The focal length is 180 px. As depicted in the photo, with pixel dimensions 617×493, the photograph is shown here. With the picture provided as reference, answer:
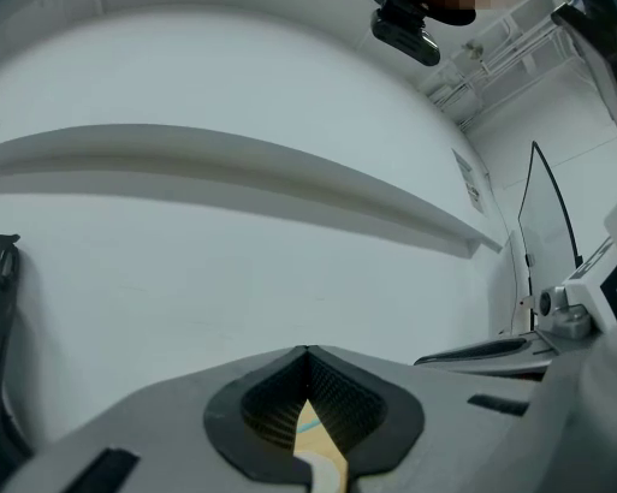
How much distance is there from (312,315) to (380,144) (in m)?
0.749

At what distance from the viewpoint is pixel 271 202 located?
2.029 feet

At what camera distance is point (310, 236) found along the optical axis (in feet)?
2.126

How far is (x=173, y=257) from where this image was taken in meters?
0.448

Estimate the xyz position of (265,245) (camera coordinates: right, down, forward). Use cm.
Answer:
(-13.8, -0.3, 57.0)

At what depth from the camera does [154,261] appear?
42.1cm

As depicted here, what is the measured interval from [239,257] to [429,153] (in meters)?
1.217

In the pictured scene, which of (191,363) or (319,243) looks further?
(319,243)

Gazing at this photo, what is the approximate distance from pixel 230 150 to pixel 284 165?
0.584 ft

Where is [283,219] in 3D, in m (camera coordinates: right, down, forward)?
(-0.087, -0.094, 0.620)

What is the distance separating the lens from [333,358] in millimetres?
82

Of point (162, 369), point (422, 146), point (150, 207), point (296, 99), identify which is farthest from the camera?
point (422, 146)

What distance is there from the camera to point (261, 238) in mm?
571

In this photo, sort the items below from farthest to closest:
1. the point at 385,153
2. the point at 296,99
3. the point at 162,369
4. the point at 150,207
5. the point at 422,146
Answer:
the point at 422,146, the point at 385,153, the point at 296,99, the point at 150,207, the point at 162,369

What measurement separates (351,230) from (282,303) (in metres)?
0.405

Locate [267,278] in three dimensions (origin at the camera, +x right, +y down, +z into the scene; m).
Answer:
(-0.127, 0.098, 0.546)

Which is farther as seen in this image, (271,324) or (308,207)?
(308,207)

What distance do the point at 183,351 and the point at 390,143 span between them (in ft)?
3.669

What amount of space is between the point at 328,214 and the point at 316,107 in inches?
16.78

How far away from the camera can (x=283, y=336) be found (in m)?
0.517

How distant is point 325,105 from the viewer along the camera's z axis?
64.2 centimetres

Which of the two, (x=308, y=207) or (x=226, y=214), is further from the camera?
(x=308, y=207)

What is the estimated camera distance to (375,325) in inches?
26.29
